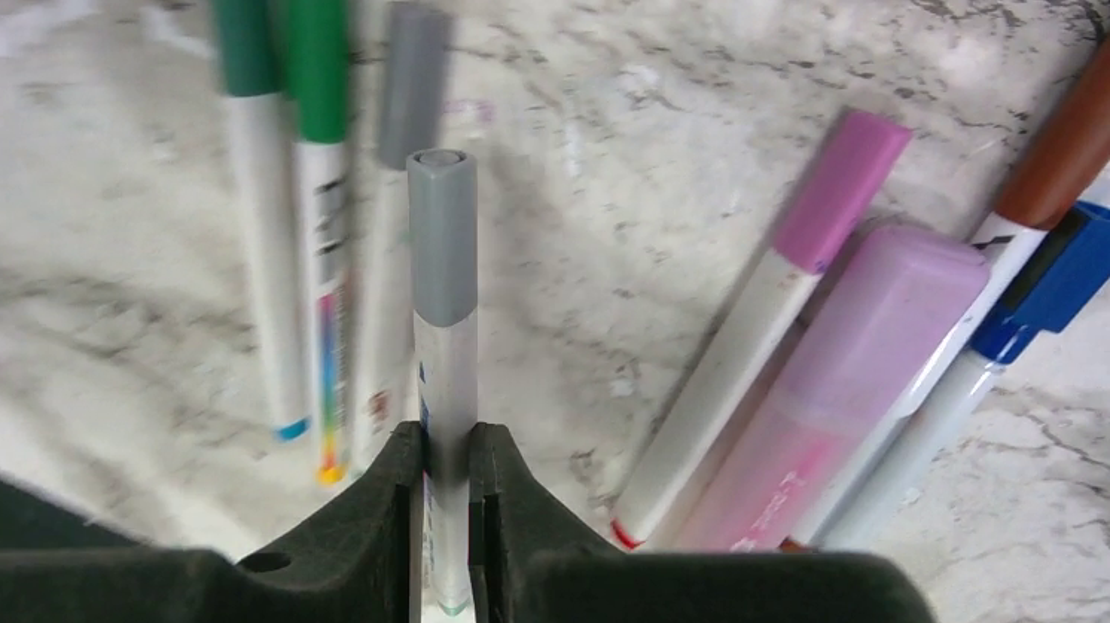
Prompt: To slide the grey cap @ [441, 168] toward the pink cap @ [862, 150], which way should I push it, left or right, from the camera's view?
Response: Right

Prompt: Seen from the camera, is the motion left or right when the hand shifts sideways from where the pink cap @ [862, 150] is to where the blue cap @ [1060, 280] is?
Response: Right

Prompt: Which side of the blue cap @ [1060, 280] is the grey cap @ [441, 168] not on, left or right?
Response: Right

